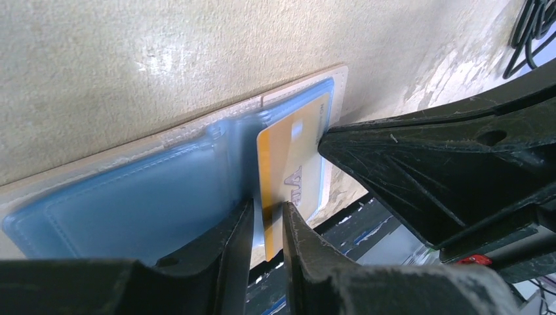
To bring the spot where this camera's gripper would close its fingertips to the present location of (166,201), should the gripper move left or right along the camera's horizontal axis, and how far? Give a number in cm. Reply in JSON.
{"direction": "left", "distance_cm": 3.7}

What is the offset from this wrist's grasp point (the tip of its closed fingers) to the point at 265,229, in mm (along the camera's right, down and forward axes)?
(-1, 14, 6)

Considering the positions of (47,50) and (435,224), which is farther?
(435,224)

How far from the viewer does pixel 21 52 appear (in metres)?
0.06

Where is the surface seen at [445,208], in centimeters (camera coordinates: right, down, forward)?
(7.7, 2.3, 13.2)

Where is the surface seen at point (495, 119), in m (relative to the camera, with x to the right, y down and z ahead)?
(0.084, -0.016, 0.110)

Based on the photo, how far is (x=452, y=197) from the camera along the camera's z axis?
0.428ft

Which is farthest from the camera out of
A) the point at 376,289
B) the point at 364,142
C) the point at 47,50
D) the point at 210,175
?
the point at 364,142

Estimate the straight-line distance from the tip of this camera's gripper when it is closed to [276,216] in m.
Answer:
0.01

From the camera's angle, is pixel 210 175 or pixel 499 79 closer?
pixel 210 175

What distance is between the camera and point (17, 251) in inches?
3.33

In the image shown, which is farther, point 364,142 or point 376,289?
point 364,142

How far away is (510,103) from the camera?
11.3 cm

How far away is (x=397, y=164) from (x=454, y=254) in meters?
0.05

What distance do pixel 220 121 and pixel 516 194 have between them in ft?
0.39

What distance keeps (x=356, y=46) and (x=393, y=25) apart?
0.03 m

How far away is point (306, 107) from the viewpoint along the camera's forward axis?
5.30 inches

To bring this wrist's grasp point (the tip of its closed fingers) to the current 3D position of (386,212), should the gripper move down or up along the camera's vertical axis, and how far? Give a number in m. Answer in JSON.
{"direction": "down", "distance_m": 0.040}

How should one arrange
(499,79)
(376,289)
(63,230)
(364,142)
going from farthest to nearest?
(499,79), (364,142), (63,230), (376,289)

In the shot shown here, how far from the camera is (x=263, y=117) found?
0.395 feet

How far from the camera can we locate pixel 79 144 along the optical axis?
0.268 ft

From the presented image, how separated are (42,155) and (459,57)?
0.31 metres

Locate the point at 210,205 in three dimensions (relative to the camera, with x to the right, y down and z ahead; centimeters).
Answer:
(-3.2, 2.0, 12.5)

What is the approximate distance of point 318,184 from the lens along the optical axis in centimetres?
18.1

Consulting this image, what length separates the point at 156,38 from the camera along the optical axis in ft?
0.27

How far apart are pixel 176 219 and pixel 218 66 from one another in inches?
2.51
